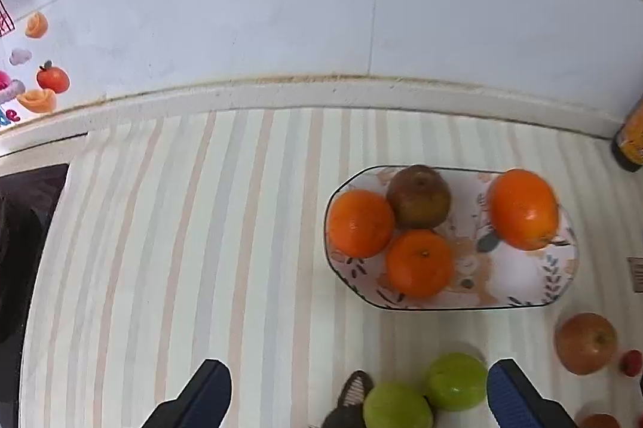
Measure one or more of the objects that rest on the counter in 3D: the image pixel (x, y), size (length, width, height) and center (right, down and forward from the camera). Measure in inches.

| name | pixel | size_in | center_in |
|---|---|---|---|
| red apple | [585, 343] | [2.2, 1.9, 2.4] | [10.0, 4.9, 10.9] |

